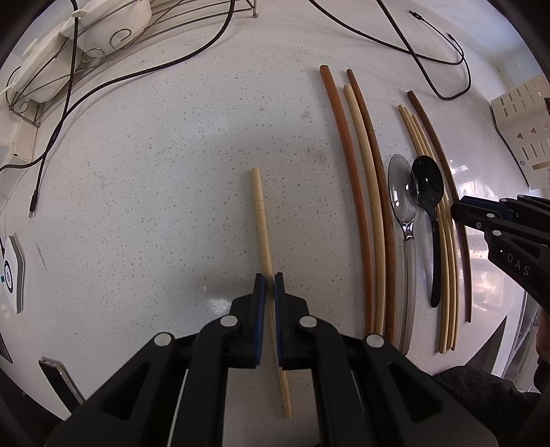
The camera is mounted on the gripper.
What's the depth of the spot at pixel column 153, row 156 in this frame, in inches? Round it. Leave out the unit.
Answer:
5
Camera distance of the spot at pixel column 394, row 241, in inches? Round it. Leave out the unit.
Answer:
5
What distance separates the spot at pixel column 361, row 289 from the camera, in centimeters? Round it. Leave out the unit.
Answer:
13
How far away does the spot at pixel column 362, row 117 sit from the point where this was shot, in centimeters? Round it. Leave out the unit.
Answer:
14
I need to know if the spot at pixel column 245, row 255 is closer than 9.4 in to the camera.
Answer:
yes
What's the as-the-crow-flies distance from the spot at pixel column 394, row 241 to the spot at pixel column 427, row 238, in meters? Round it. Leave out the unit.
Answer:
0.04
